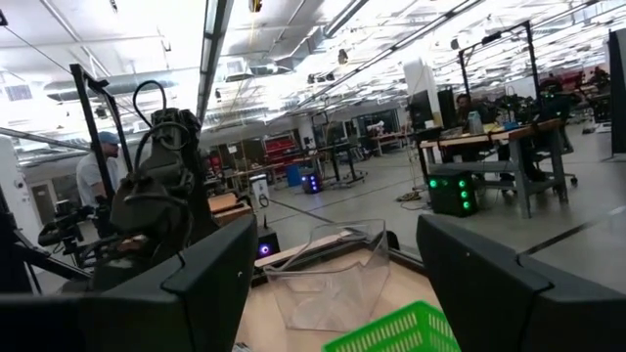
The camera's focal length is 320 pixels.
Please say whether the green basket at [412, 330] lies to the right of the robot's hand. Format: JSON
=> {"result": true}
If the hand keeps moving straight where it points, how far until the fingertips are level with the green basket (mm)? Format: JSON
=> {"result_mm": 216}
